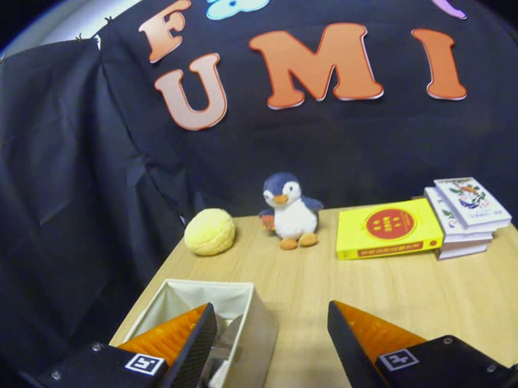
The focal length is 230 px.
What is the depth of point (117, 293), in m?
0.812
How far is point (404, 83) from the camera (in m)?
0.478
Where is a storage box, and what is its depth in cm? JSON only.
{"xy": [182, 294], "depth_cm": 38.7}
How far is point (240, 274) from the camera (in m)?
0.568
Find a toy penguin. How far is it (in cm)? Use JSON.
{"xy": [294, 209], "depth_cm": 58.7}
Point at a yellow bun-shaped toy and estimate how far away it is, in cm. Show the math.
Position in the image: (210, 230)
Edges: (185, 231), (235, 231)
Size in the image = 235 - 185 = 50 px
Real size ~ 14.6 cm
Depth = focal length * real size / size in the image = 230 * 14.6 / 50 = 67.2 cm
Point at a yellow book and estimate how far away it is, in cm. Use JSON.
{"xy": [394, 227], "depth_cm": 50.0}
